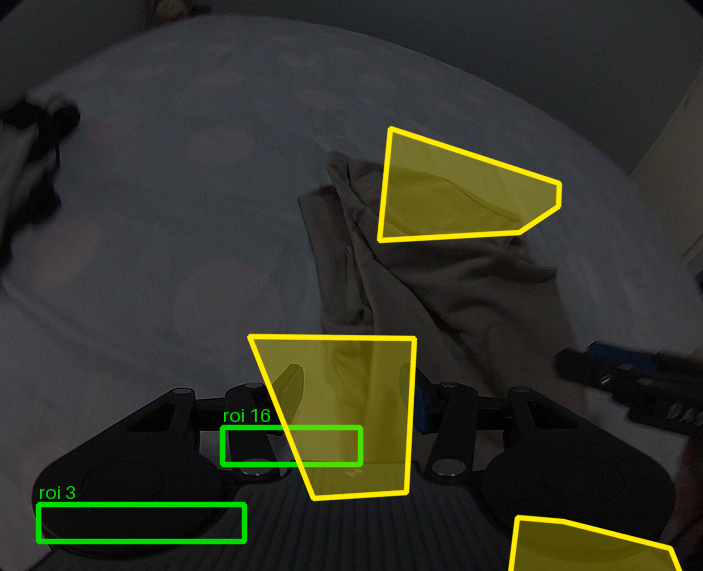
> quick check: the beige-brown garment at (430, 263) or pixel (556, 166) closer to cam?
The beige-brown garment at (430, 263)
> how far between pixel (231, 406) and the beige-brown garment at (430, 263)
6.3 inches
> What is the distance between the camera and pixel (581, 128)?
42.9 inches
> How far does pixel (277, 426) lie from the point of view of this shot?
3.8 inches
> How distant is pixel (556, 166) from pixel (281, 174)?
22.2 inches
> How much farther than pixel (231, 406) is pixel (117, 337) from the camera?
3.0 inches
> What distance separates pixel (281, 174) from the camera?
11.0 inches
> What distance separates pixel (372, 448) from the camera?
6.4 inches
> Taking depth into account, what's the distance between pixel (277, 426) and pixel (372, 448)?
3.3 inches
